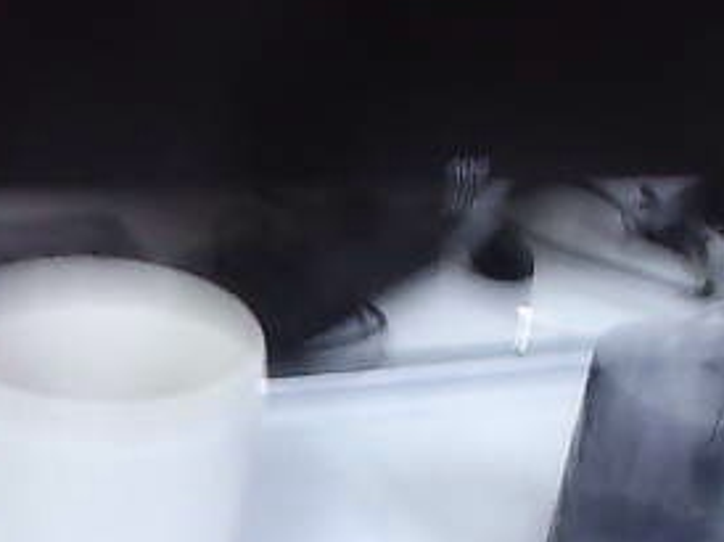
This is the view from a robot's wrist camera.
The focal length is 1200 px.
<question>i need the depth for pixel [51, 379]</question>
<answer>375 mm</answer>
<question>How far from the camera would you say pixel [500, 146] is?</question>
<answer>580 mm</answer>
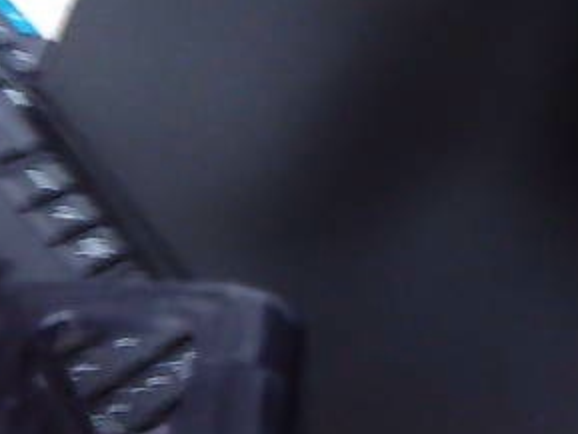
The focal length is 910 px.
<question>i need the depth for pixel [251, 127]</question>
<answer>267 mm</answer>
<question>How far from the camera would you say pixel [549, 121] is?</question>
<answer>201 mm</answer>
